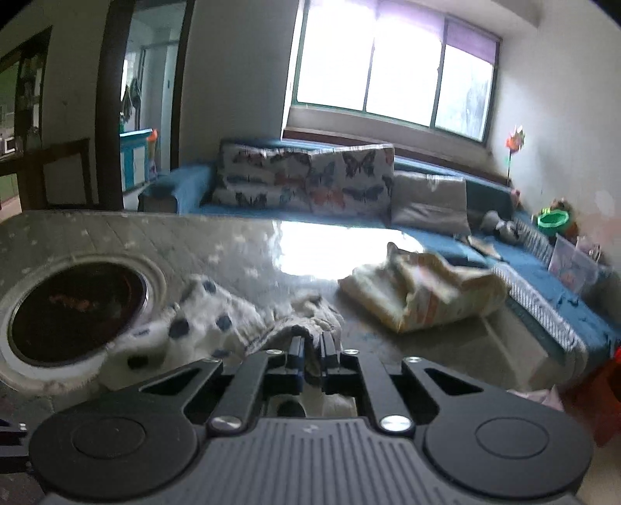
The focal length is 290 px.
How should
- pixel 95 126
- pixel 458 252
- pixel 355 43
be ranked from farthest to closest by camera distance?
pixel 355 43
pixel 95 126
pixel 458 252

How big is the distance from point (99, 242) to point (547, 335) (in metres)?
1.53

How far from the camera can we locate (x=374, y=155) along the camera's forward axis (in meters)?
1.73

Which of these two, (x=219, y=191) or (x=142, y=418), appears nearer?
(x=142, y=418)

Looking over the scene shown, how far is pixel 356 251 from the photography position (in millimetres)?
549

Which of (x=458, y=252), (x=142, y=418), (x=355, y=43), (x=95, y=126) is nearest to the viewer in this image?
(x=142, y=418)

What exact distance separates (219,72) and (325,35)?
1.18m

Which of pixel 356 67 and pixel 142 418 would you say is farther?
pixel 356 67

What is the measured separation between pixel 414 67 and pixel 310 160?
1.68m

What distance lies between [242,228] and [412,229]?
1324mm

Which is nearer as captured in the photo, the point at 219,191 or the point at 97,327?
the point at 97,327

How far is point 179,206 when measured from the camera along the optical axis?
1258mm

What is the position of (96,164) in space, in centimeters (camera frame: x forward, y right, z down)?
(188.6, -187.1, -91.0)

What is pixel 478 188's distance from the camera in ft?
6.13

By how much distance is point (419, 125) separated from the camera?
2402 mm

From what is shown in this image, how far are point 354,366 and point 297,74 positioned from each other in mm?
2783

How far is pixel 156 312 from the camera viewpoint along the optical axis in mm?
332

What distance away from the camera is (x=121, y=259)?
1.386 feet

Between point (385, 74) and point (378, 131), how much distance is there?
0.65 metres

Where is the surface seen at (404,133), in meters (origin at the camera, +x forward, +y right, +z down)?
(2.313, 0.851, -1.220)

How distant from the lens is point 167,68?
3.05 meters

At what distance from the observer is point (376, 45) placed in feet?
6.79

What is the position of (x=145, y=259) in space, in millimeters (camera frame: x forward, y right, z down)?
(431, -277, -15)
